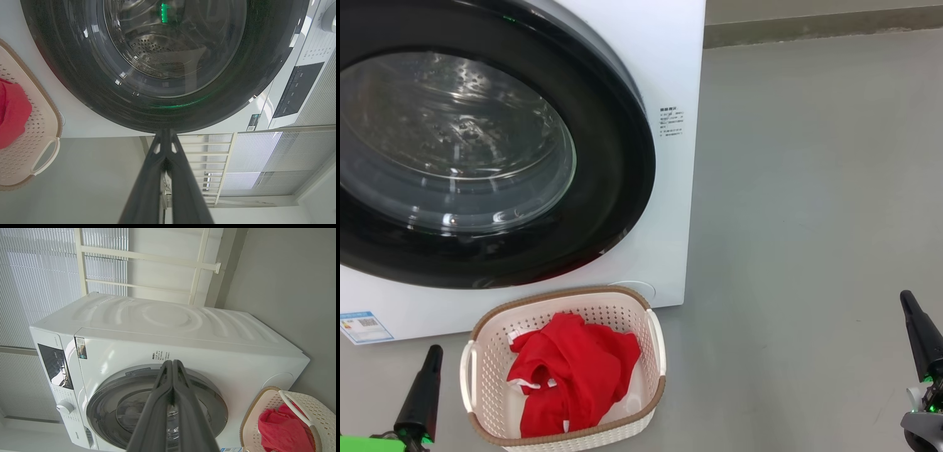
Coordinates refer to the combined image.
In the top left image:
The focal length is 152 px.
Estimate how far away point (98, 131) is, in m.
0.45
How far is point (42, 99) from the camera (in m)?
0.38
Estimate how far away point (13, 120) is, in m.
0.30
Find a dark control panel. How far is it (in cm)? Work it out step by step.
Position in the image: (297, 90)
Edges: (282, 116), (309, 64)
Apparent size = √((309 − 282)² + (116 − 64)²) = 59 px
Actual size ≈ 15.2 cm
Depth = focal length × actual size / apparent size = 152 × 15.2 / 59 = 39.2 cm
